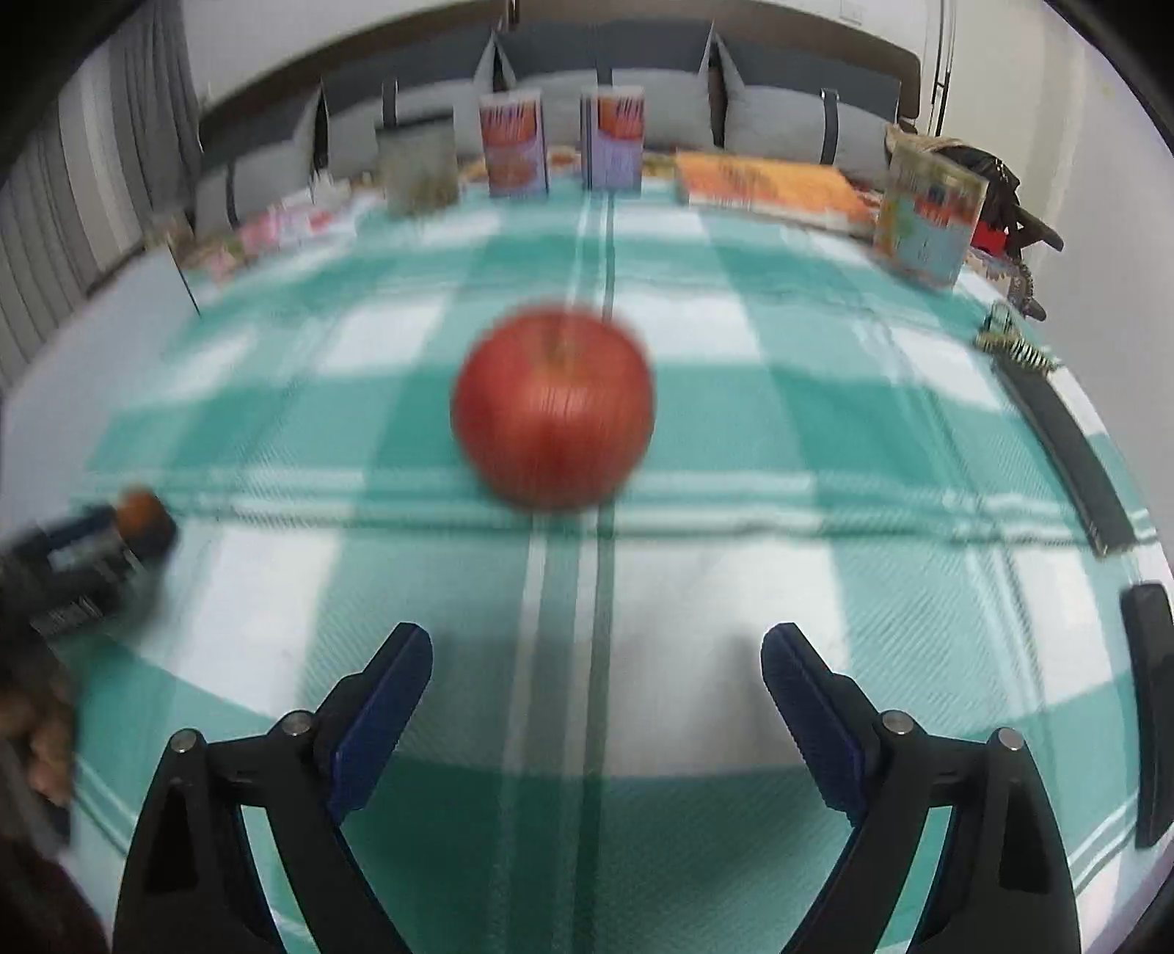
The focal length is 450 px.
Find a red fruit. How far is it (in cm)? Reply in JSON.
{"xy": [552, 398], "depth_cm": 12.1}
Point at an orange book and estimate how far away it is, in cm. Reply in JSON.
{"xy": [789, 190], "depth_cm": 34.9}
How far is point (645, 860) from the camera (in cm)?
9.1
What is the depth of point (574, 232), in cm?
31.2
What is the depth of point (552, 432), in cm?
12.2
